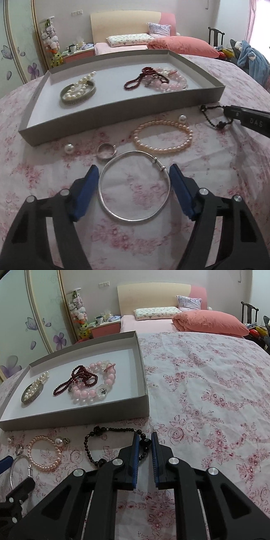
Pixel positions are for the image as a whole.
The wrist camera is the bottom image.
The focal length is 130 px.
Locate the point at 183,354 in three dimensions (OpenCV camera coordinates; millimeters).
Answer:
(95, -100, 226)

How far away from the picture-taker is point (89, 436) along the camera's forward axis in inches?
5.51

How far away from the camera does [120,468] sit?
74 mm

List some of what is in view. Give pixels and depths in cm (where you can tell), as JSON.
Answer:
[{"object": "grey tray", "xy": [73, 419], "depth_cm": 13.8}, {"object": "black bead bracelet", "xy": [87, 448]}, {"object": "wardrobe", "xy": [11, 332]}]

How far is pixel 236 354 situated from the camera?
8.56 inches

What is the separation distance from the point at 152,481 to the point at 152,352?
22.7 cm

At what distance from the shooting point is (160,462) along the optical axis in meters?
0.078

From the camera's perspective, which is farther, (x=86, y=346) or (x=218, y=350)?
(x=86, y=346)

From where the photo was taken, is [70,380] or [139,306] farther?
[139,306]

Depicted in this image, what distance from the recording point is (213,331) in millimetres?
812

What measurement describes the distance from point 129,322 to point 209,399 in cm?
166.0

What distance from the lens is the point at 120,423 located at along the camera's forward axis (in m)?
0.146

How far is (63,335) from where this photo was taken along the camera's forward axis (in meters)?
1.507

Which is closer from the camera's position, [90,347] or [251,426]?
[251,426]

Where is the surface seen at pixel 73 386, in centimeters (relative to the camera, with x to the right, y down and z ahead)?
(-9.8, -3.0, 18.7)

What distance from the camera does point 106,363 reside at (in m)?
0.212

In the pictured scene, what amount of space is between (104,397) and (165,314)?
1.727 meters

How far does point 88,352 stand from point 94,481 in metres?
0.280
